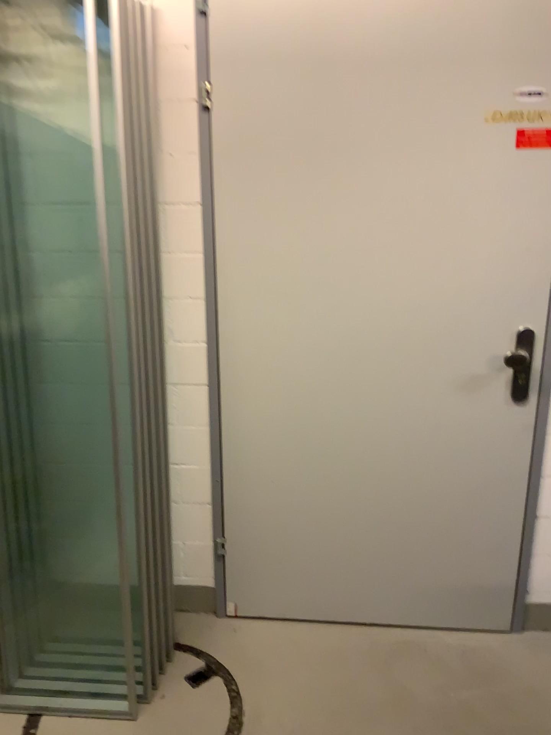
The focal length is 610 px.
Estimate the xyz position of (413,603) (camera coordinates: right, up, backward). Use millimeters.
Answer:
(499, -873, -2203)

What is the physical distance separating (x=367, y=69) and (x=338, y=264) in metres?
0.56

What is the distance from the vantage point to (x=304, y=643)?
213cm

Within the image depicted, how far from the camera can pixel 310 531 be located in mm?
2164

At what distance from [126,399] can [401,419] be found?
89cm

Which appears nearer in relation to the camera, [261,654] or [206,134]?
[206,134]

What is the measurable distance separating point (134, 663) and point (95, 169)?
1468 mm

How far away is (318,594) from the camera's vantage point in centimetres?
223

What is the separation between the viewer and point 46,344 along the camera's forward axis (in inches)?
83.0

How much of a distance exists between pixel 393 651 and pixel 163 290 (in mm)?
1439

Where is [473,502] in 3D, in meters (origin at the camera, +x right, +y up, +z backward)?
(0.67, -0.48, -2.08)

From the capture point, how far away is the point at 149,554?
1888 millimetres

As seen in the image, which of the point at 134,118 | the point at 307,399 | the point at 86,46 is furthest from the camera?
the point at 307,399

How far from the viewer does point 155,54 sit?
1.80m

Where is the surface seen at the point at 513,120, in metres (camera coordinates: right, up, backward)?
(0.68, 0.68, -1.75)

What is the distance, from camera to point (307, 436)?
2068mm

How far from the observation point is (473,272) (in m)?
1.88

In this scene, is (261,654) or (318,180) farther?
(261,654)

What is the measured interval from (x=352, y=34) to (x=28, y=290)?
127 centimetres

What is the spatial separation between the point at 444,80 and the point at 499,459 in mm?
1185

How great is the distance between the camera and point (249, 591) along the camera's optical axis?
2256 mm

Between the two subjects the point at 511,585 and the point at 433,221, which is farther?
the point at 511,585

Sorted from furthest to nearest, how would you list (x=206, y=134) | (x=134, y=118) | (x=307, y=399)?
(x=307, y=399), (x=206, y=134), (x=134, y=118)
